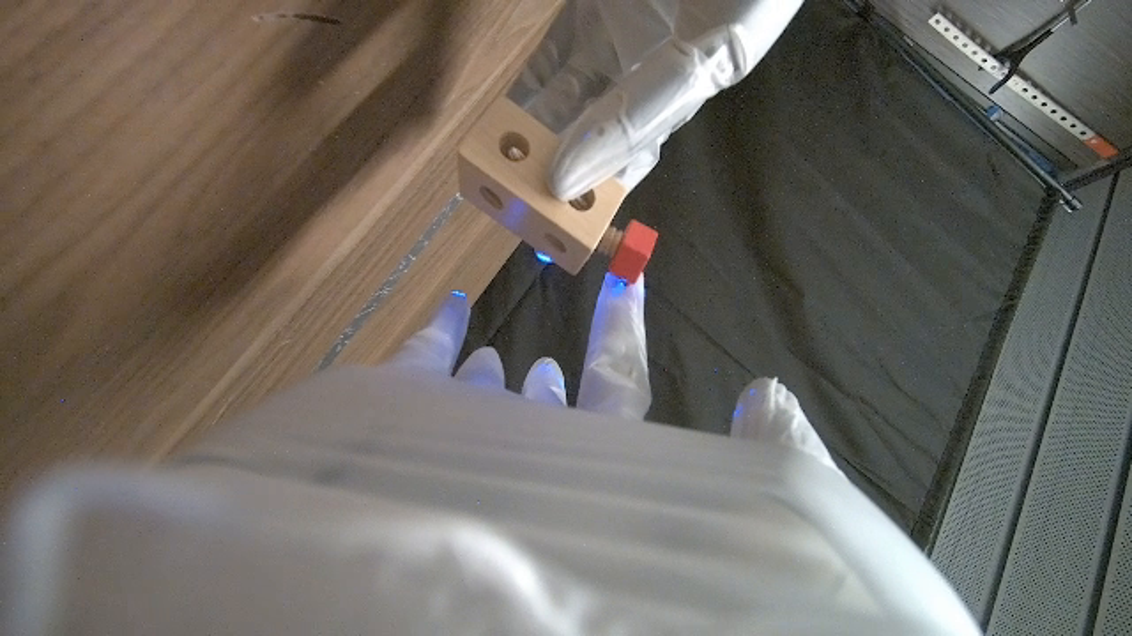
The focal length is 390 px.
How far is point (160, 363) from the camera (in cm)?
18.4
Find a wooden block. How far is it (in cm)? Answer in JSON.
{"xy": [538, 182], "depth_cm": 13.3}
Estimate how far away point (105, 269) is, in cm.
14.2
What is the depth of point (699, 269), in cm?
67.7
